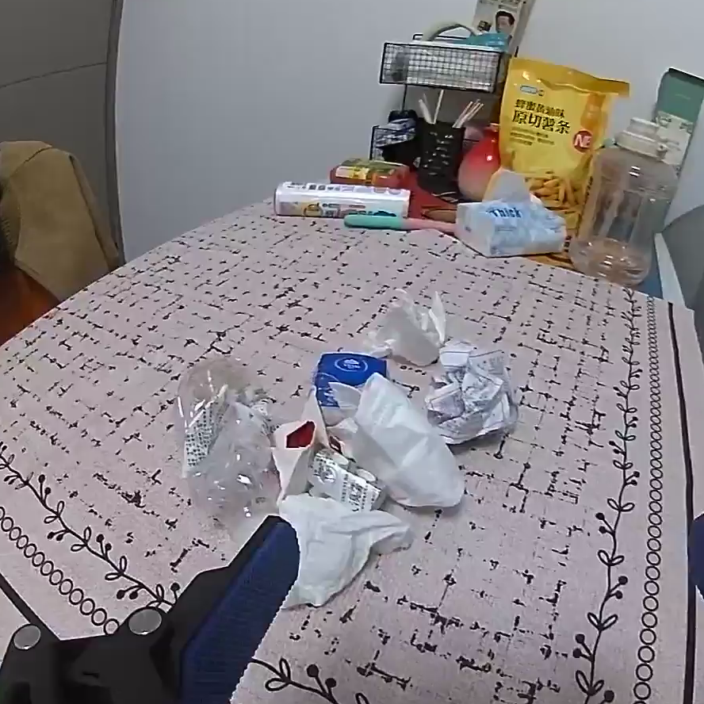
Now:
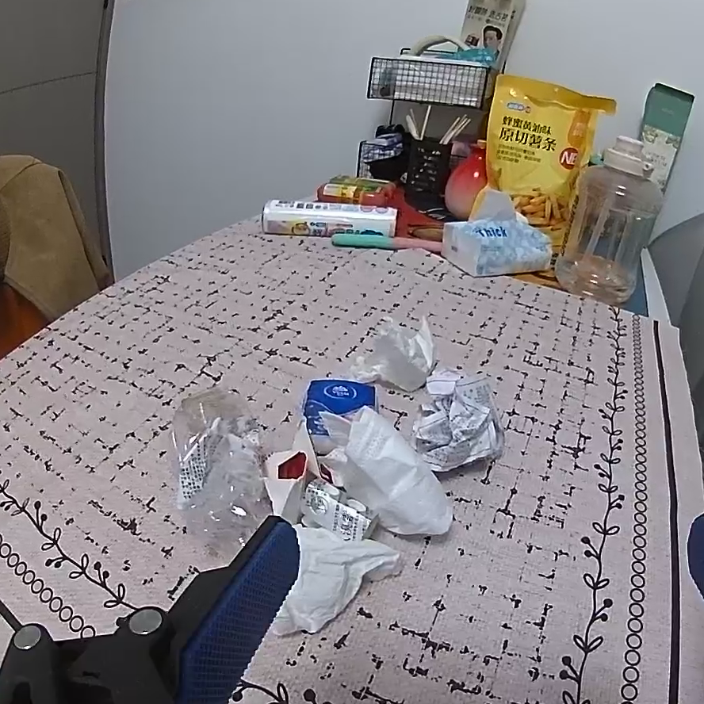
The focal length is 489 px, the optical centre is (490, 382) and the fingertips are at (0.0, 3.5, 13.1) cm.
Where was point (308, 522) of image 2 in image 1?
[315, 492]
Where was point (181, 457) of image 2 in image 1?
[187, 424]
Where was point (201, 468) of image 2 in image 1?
[207, 435]
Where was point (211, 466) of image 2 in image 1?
[217, 434]
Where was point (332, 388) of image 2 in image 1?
[343, 361]
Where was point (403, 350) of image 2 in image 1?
[415, 324]
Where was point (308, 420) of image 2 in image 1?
[318, 392]
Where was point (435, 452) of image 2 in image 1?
[447, 423]
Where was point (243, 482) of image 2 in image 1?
[250, 451]
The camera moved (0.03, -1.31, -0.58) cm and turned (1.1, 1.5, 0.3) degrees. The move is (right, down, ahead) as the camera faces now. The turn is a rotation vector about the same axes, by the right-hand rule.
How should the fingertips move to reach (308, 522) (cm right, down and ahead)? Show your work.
In image 1: (315, 492)
Lens distortion: too large to triangulate
Depth ~ 25.6 cm
Right of the camera ~ -10.4 cm
Down from the camera ~ 8.0 cm
From the fingertips = (right, down, depth) - fingertips = (-10.4, 8.0, 25.6) - (0.0, 3.5, 13.1) = (-10.4, 4.5, 12.5) cm
Between the fingers? no
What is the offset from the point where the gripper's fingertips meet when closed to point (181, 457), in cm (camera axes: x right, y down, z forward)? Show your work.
In image 1: (187, 424)
Lens distortion: too large to triangulate
Depth ~ 21.9 cm
Right of the camera ~ -16.3 cm
Down from the camera ~ 4.0 cm
From the fingertips = (right, down, depth) - fingertips = (-16.3, 4.0, 21.9) - (0.0, 3.5, 13.1) = (-16.3, 0.5, 8.8) cm
Between the fingers? no
